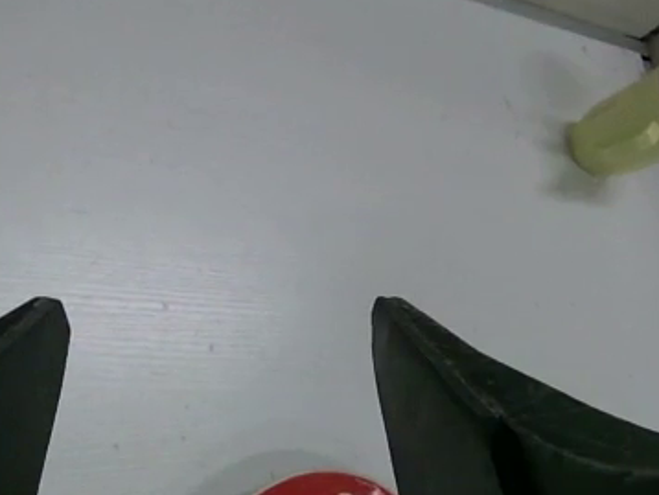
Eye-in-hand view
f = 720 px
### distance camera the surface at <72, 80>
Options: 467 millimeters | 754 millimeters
467 millimeters

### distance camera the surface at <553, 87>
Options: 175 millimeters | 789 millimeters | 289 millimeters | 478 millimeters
789 millimeters

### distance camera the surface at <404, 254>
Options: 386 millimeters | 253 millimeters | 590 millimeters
590 millimeters

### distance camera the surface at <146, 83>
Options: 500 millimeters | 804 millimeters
500 millimeters

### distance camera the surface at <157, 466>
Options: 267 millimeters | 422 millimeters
422 millimeters

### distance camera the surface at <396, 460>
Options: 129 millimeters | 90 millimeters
129 millimeters

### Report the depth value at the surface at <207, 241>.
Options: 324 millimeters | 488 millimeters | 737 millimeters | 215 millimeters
488 millimeters

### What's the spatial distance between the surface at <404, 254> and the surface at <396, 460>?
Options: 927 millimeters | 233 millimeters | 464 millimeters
464 millimeters

